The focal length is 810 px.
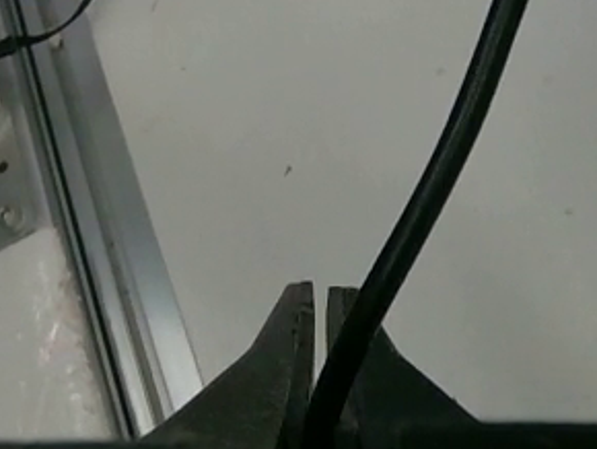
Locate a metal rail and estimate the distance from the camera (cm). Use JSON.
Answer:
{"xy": [73, 174], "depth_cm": 38.8}

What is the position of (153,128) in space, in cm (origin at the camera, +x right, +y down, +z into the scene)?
(-6.9, -4.6, 38.5)

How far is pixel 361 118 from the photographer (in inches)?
14.02

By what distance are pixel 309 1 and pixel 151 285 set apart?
155 mm

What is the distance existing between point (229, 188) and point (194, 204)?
17 millimetres

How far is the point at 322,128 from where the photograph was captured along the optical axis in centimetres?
36.0

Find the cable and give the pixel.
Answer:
[482,89]

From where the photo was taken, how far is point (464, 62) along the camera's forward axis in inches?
13.89

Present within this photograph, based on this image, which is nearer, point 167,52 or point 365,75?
point 365,75

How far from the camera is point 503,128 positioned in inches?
13.24

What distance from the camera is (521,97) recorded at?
0.34 m

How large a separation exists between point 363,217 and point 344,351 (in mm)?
231

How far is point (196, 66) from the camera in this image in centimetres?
39.2

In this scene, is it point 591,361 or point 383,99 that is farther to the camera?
point 383,99

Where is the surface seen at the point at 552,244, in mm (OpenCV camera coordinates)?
(99, 7, 313)

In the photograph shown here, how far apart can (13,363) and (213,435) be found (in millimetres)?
293

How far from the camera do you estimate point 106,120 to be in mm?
395

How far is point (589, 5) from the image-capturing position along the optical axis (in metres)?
0.35

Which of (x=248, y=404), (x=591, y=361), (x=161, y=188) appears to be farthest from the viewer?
(x=161, y=188)
